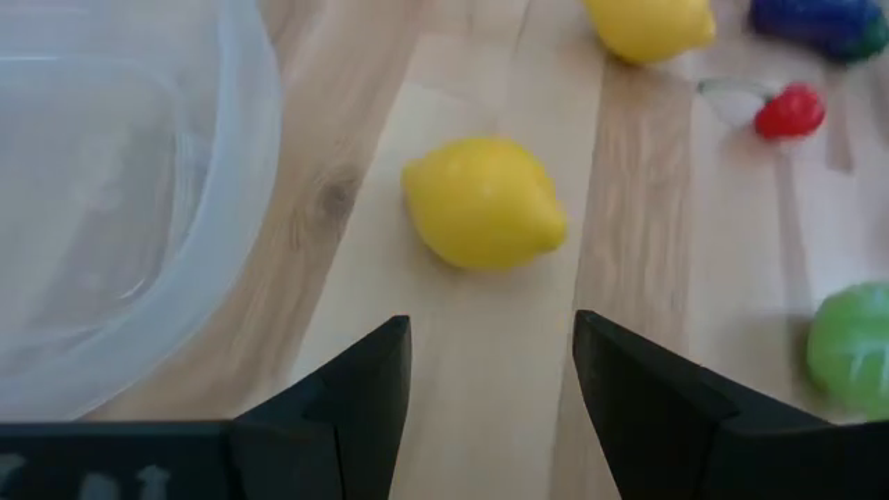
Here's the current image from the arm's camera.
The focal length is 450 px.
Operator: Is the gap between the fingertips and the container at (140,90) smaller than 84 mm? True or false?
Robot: False.
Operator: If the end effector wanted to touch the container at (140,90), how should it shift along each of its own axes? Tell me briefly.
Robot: Shift 125 mm left, 56 mm up and 80 mm forward.
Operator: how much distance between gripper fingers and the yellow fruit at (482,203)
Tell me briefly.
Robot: Something like 46 mm.
